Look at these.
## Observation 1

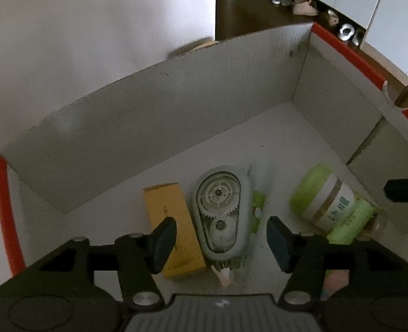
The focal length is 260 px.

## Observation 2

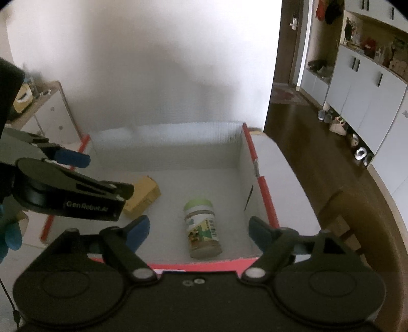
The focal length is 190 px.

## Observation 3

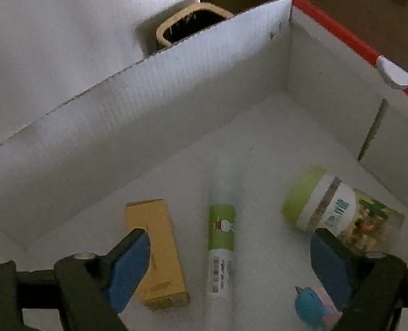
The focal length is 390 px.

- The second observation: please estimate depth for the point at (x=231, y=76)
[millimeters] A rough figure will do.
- That's 928 mm.
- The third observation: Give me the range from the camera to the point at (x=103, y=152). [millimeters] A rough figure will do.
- Roughly 263 mm from the viewpoint.
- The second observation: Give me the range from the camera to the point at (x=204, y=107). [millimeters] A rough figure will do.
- 1069 mm.
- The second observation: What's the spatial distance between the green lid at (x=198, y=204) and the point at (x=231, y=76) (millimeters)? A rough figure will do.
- It's about 898 mm.
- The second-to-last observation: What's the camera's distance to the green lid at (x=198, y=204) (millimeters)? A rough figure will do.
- I'd say 260 mm.
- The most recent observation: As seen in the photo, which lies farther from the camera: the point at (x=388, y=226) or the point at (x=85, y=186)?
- The more distant is the point at (x=85, y=186).
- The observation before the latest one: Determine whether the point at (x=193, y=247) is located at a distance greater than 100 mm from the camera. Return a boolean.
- True
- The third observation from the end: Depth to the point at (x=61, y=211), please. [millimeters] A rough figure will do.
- About 205 mm from the camera.
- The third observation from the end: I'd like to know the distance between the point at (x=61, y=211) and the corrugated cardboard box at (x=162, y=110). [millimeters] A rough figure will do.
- Approximately 129 mm.
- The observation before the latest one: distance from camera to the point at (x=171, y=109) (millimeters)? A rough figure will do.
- The camera is 1055 mm from the point at (x=171, y=109).
